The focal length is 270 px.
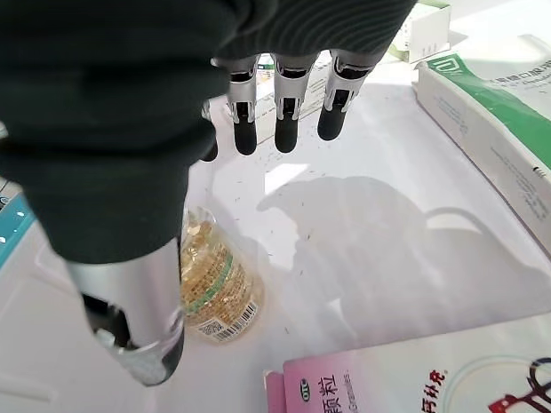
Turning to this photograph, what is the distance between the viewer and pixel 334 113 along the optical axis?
0.148 meters

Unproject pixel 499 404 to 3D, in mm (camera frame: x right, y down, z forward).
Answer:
(70, 62, 85)

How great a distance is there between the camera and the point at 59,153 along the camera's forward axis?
4.4 centimetres

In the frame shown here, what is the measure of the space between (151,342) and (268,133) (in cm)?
22.9

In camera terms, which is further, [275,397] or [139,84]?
[275,397]

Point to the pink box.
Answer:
(418,384)

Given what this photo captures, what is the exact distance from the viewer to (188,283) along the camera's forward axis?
0.415ft

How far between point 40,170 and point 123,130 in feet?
0.048

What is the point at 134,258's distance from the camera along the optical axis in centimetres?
5.8

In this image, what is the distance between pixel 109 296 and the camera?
6.0 centimetres

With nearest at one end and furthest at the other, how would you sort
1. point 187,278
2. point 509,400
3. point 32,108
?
point 32,108 → point 509,400 → point 187,278

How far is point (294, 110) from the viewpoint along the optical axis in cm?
14.1

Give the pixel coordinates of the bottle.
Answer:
(213,281)

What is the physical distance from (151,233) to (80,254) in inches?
0.54

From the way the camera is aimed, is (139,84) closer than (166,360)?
Yes

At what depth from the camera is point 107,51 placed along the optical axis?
4.0 centimetres

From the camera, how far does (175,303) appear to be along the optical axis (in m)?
0.073

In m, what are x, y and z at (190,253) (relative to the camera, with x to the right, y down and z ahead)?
(-0.040, 0.022, 0.128)
